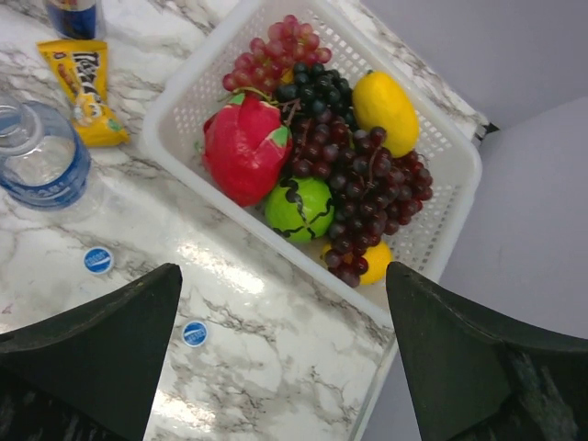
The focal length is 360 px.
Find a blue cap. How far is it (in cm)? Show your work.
Location: (195, 334)
Edge pixels: (182, 333), (207, 333)
Apparent size = 207 - 182 = 25 px
True size ≈ 2.7 cm
Distance from the camera = focal length * true size / apparent size = 360 * 2.7 / 25 = 38.9 cm
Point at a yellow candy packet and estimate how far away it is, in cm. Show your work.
Location: (78, 63)
Edge pixels: (70, 40), (96, 146)
Apparent size = sqrt((96 - 70)^2 + (146 - 40)^2) = 109 px
True size ≈ 11.9 cm
Distance from the camera = focal length * true size / apparent size = 360 * 11.9 / 109 = 39.3 cm
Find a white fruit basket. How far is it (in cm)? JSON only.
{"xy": [424, 243], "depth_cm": 45.1}
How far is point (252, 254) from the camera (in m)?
0.444
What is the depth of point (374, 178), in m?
0.402
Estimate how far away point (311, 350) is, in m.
0.459
